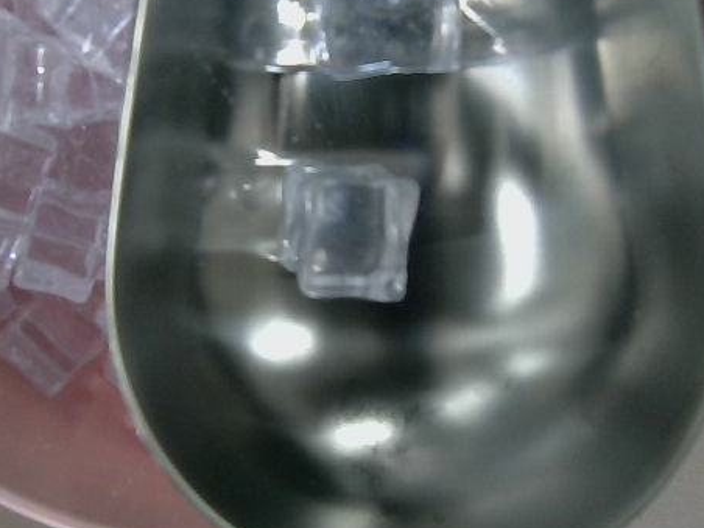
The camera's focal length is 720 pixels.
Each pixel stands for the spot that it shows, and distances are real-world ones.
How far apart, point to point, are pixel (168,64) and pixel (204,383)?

The real-world distance between pixel (168,64) and pixel (204,383) is approximately 58 mm.

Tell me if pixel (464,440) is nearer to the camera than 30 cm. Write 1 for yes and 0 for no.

1

